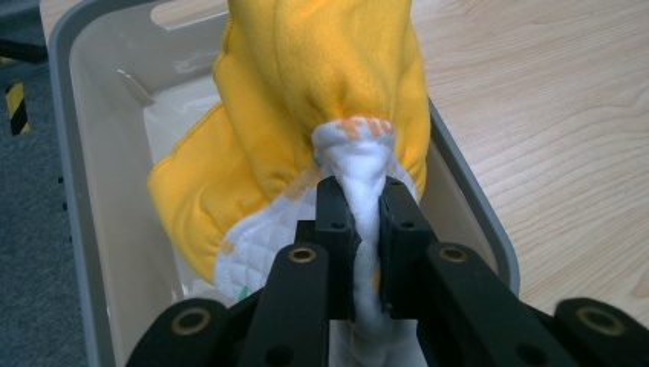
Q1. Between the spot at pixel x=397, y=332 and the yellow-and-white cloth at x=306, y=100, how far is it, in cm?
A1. 6.9 centimeters

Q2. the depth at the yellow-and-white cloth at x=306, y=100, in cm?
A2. 9.6 centimeters

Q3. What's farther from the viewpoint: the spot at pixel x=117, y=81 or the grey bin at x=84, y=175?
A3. the spot at pixel x=117, y=81

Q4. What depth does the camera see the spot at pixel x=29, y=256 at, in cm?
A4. 85.7 centimeters

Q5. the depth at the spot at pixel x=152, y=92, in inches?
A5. 11.0 inches

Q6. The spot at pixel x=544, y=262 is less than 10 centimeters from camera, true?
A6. nope

